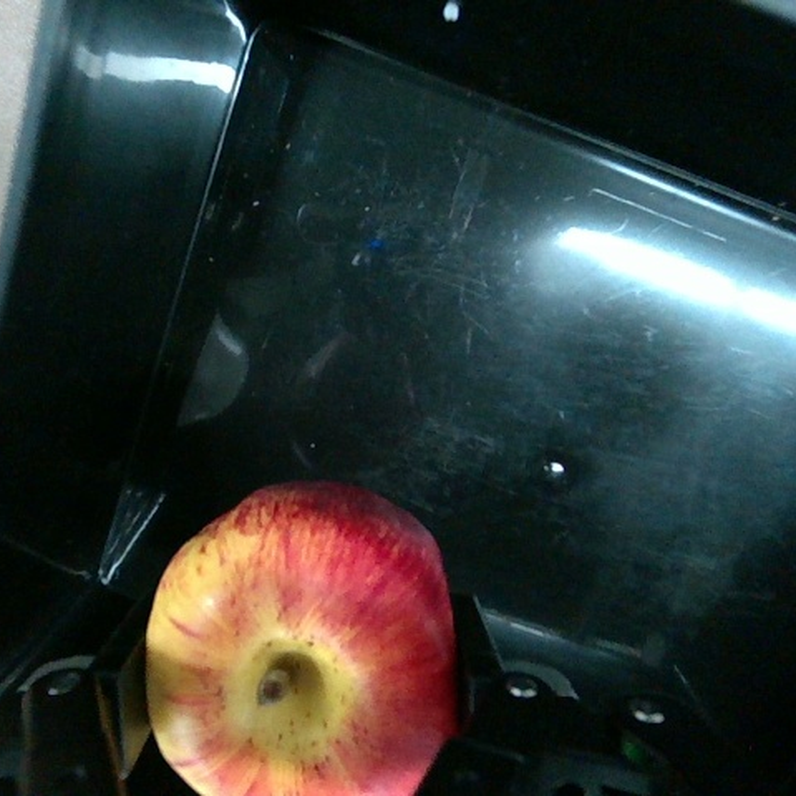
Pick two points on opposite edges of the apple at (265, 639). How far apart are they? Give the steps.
Real size ≈ 6.2 cm
Edges: (146, 639), (453, 639)
Size in pixels = 453 − 146 = 307 px
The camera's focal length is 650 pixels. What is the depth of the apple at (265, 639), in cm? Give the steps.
Distance = focal length × real size / size in pixels = 650 × 6.2 / 307 = 13.1 cm
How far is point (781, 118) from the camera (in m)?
0.14
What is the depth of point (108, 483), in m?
0.23
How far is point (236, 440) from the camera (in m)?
0.24
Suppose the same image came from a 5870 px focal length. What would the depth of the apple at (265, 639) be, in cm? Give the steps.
Distance = focal length × real size / size in pixels = 5870 × 6.2 / 307 = 118.5 cm
